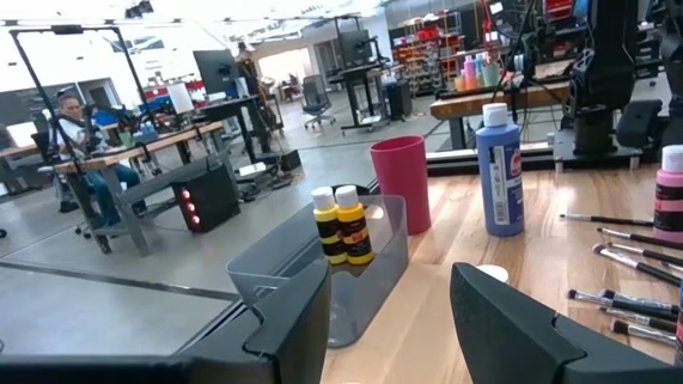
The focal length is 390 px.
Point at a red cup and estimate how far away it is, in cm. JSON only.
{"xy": [397, 153], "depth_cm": 50.8}
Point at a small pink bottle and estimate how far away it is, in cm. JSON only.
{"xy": [676, 175], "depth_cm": 37.9}
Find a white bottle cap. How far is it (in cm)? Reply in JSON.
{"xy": [347, 197], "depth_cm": 44.0}
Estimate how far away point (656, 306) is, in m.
0.32
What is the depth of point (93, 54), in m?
4.20
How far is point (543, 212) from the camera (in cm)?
53.9
